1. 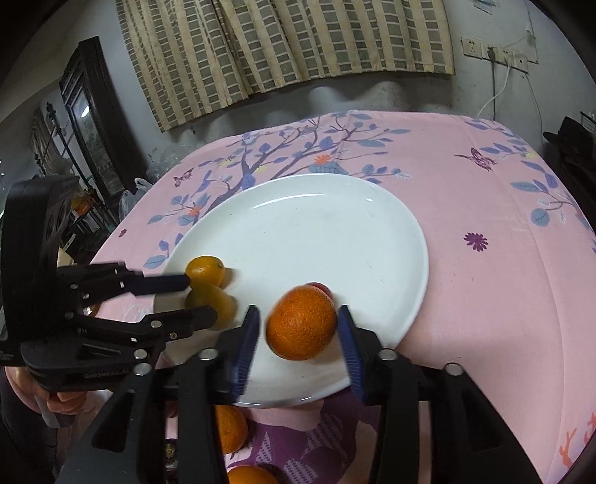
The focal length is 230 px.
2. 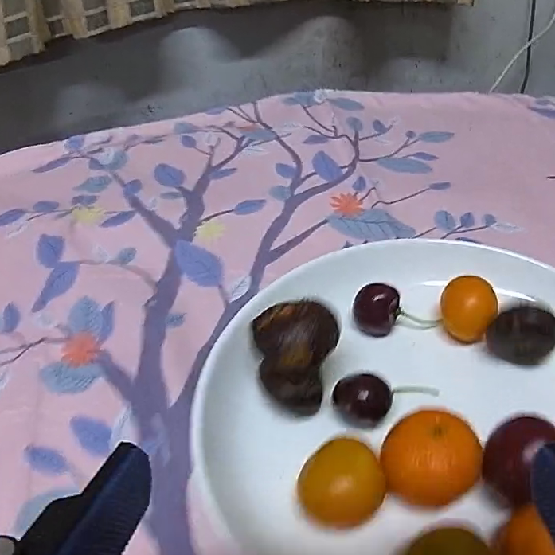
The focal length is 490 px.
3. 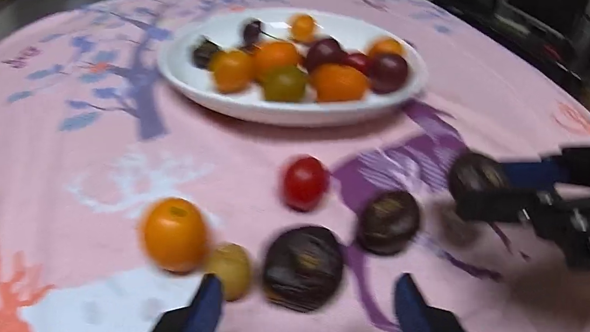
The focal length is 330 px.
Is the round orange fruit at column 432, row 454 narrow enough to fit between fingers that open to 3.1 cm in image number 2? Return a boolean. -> false
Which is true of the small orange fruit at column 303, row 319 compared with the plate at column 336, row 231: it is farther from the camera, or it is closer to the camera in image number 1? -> closer
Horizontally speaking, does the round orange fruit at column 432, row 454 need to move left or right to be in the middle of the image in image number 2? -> left
